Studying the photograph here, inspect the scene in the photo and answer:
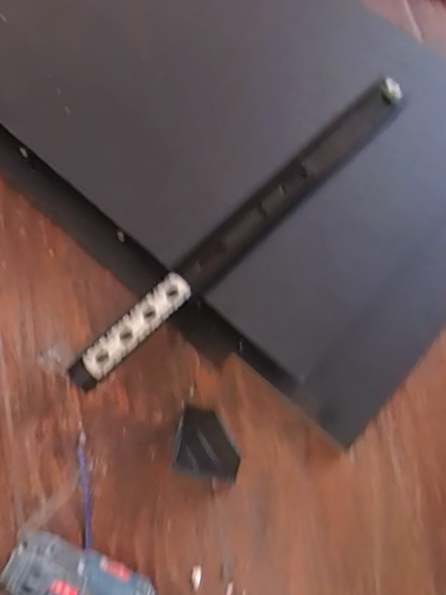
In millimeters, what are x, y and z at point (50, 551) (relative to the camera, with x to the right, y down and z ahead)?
(-132, 194, 389)

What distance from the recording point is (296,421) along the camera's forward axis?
1.470 feet

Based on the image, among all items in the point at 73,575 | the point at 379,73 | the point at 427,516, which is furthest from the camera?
the point at 379,73

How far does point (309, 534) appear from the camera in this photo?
0.429 meters

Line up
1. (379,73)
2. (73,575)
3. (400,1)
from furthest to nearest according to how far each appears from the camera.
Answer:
1. (400,1)
2. (379,73)
3. (73,575)

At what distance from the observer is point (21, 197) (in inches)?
19.78

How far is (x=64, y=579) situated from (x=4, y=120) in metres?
0.384

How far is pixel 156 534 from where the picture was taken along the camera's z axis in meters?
0.433

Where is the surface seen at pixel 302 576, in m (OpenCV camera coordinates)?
(0.065, 0.228, 0.419)

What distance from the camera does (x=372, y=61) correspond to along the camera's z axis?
48.5cm

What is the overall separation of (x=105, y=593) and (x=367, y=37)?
0.539 metres

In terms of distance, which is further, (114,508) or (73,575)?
(114,508)

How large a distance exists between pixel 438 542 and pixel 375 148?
13.52 inches

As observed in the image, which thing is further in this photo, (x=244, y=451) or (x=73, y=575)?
(x=244, y=451)

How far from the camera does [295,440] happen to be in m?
0.447

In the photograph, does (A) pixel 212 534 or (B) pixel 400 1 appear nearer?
(A) pixel 212 534

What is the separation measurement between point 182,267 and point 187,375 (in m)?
0.107

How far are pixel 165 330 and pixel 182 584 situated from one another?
0.214 m

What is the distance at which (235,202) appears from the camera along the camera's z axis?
0.443 m

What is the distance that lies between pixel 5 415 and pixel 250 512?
0.763ft

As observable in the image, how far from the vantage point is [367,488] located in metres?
0.436

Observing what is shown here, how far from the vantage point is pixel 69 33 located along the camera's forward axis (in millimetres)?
514

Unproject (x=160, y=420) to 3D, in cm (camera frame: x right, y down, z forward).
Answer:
(-5.6, 10.9, 45.2)
